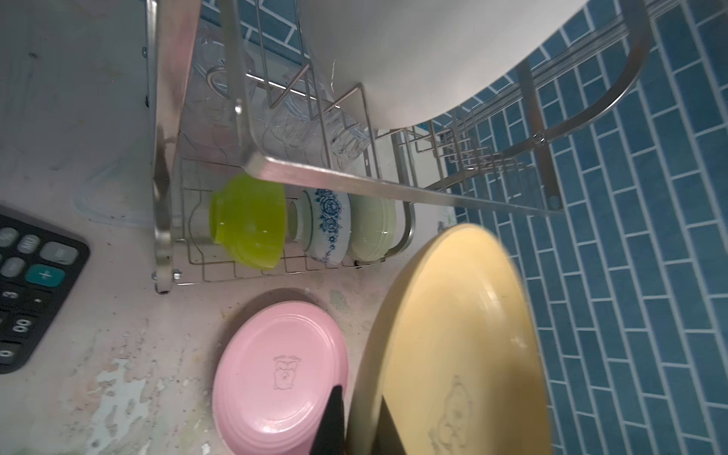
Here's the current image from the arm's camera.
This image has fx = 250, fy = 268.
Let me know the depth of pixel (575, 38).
59.0 centimetres

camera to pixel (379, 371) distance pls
7.8 centimetres

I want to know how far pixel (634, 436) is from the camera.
55.4 centimetres

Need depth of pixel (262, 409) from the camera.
34.8 centimetres

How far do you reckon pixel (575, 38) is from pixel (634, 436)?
84.0 centimetres

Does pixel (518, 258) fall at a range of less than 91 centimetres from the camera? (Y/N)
Y

